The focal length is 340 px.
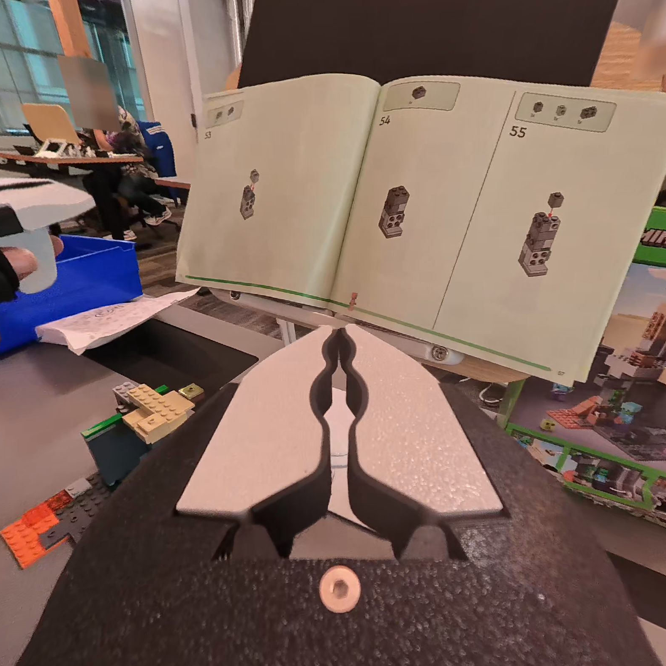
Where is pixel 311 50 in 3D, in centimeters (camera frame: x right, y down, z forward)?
(-1.7, -23.2, 29.4)

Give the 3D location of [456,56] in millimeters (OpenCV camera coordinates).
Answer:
(86, -189, 244)

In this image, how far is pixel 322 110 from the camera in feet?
0.89

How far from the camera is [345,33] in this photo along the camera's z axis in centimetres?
27.8

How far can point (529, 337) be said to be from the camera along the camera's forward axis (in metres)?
0.22

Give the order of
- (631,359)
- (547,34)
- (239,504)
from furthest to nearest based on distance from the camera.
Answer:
(631,359) → (547,34) → (239,504)

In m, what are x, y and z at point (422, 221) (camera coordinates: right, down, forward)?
(0.064, -0.077, 0.243)

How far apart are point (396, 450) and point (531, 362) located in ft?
0.63

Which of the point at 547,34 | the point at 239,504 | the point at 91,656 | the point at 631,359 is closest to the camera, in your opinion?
the point at 91,656

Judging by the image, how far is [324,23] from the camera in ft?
0.94

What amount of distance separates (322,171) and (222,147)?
0.403ft

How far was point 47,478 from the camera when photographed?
33.2 centimetres

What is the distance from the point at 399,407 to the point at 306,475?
3.0 cm

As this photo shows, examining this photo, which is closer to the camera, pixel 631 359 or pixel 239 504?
pixel 239 504

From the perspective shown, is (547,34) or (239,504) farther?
(547,34)

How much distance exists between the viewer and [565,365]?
21.9cm

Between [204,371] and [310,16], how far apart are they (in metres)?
0.41

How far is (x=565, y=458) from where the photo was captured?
1.058ft

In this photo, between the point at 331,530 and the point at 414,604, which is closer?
the point at 414,604

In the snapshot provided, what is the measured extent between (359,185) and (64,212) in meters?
0.20

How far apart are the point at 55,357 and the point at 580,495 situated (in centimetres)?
69.8

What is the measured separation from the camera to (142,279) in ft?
8.91

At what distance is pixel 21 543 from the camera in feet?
0.90
